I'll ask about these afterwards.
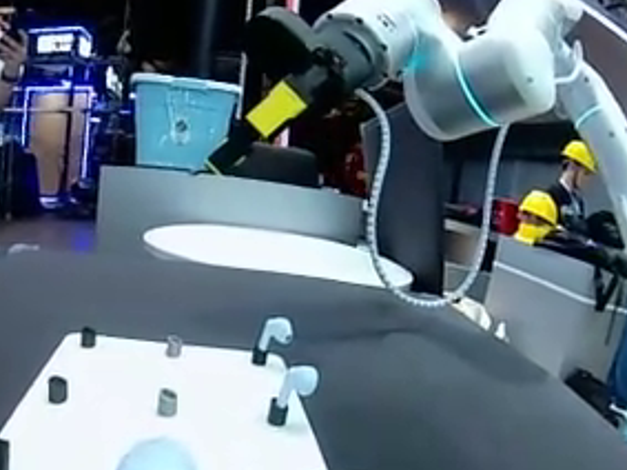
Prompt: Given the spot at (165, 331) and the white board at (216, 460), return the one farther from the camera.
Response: the spot at (165, 331)

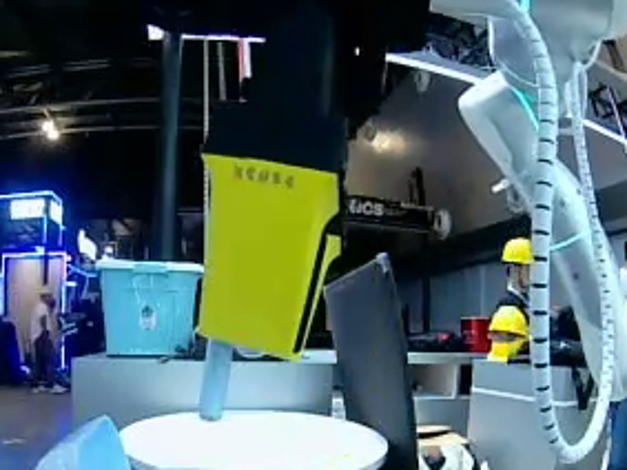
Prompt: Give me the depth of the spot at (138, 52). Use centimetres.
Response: about 486.0 cm

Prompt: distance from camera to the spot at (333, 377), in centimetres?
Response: about 150.3 cm

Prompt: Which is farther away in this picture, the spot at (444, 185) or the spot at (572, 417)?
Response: the spot at (444, 185)

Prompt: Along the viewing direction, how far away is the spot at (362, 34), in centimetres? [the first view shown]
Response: about 45.2 cm

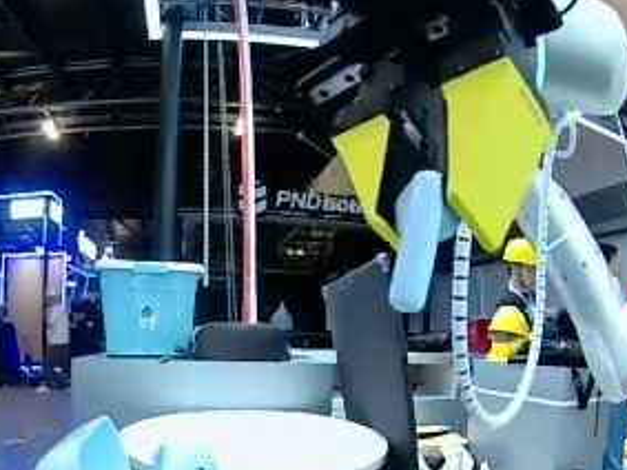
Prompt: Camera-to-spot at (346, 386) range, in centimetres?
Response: about 133.9 cm

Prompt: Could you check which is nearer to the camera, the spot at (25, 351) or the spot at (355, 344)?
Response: the spot at (355, 344)

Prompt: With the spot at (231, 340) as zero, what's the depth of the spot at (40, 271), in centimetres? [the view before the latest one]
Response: about 488.8 cm

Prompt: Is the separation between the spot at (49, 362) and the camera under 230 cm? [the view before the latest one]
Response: no

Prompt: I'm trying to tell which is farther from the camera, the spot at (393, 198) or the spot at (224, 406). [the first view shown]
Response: the spot at (393, 198)

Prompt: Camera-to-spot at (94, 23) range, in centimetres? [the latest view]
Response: about 408.6 cm

